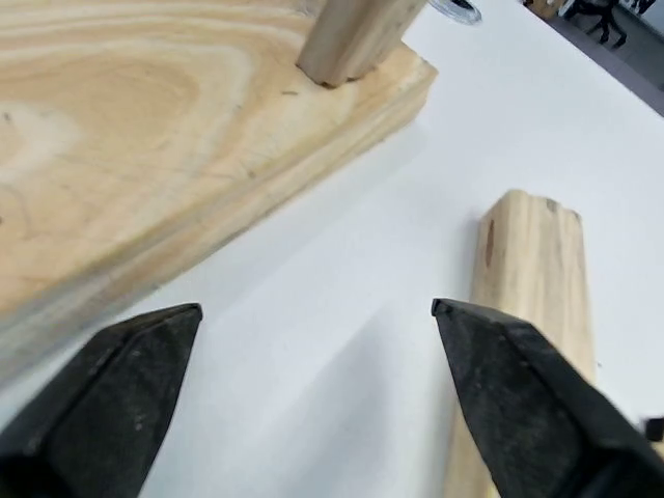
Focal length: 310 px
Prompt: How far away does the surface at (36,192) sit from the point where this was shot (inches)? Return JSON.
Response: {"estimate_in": 3.3}

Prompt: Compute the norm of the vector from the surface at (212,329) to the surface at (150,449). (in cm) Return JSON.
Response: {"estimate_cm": 4.3}

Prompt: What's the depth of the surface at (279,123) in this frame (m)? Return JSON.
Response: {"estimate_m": 0.121}

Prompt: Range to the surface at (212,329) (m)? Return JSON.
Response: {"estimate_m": 0.108}

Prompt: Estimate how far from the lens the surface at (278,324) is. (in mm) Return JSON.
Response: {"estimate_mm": 116}

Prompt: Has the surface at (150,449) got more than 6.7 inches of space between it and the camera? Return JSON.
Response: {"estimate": false}

